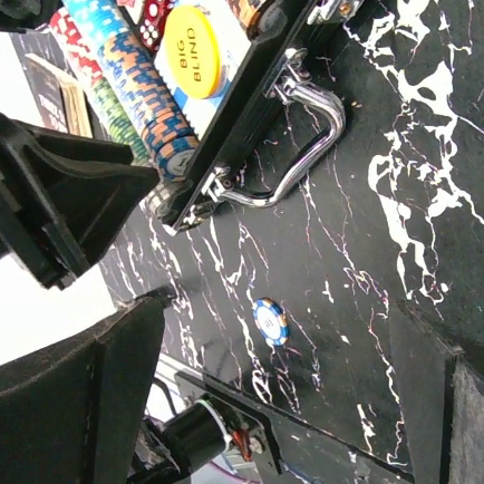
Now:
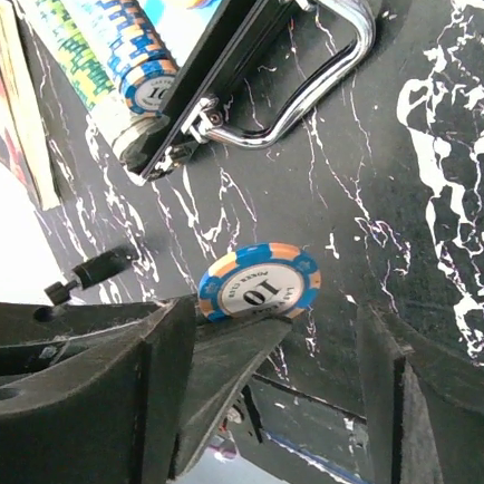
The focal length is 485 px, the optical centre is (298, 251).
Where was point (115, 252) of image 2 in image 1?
[158, 291]
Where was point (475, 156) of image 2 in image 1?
[429, 219]
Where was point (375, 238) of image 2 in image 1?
[360, 286]
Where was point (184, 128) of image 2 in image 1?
[203, 191]
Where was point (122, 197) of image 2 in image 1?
[163, 244]
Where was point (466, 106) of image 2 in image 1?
[419, 178]
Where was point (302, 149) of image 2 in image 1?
[300, 209]
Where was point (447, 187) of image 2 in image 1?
[411, 244]
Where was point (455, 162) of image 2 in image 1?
[415, 223]
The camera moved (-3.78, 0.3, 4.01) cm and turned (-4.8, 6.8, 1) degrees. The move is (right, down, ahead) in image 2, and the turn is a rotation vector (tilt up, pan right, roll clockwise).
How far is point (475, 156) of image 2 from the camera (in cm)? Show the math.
In image 1: (429, 219)
Lens distortion: small
Without the rotation = (429, 219) rotated by (4.8, -6.8, -1) degrees = (369, 177)
Parallax in x = 369 - 475 = -106 px
Pixels from centre = 369 - 298 = 71 px
Depth = (focal length * move right - pixels from centre * move ahead) / parallax = (485 * (-3.78) - 71 * 4.01) / (-106) = (-1833.3 - 284.71) / (-106) = -2118.01 / (-106) = 20.0 cm
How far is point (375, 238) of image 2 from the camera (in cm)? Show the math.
In image 1: (360, 286)
Lens distortion: small
Without the rotation = (360, 286) rotated by (4.8, -6.8, -1) degrees = (302, 245)
Parallax in x = 302 - 375 = -73 px
Pixels from centre = 302 - 298 = 4 px
Depth = (focal length * move right - pixels from centre * move ahead) / parallax = (485 * (-3.78) - 4 * 4.01) / (-73) = (-1833.3 - 16.04) / (-73) = -1849.34 / (-73) = 25.3 cm
